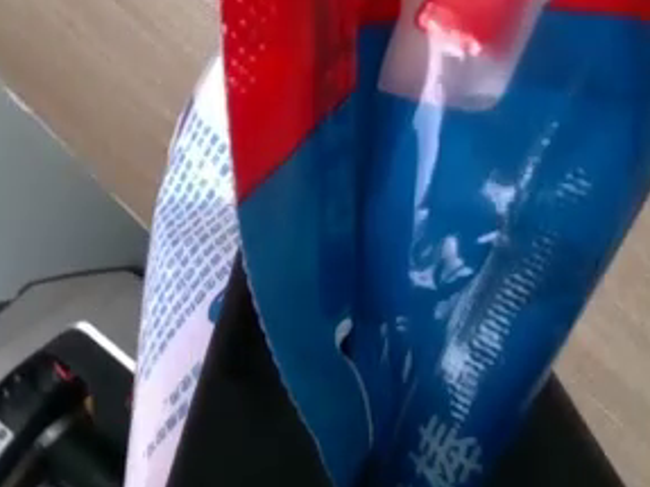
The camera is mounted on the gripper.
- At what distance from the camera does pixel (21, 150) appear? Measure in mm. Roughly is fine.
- Roughly 1203 millimetres.
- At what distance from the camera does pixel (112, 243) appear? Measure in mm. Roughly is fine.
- Roughly 1164 millimetres.
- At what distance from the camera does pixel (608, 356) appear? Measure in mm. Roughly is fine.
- Roughly 405 millimetres.
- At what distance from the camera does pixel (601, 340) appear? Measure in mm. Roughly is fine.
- Roughly 406 millimetres.
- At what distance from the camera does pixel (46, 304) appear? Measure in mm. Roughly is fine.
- Roughly 1078 millimetres.
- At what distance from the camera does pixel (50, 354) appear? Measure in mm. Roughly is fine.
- Roughly 1045 millimetres.
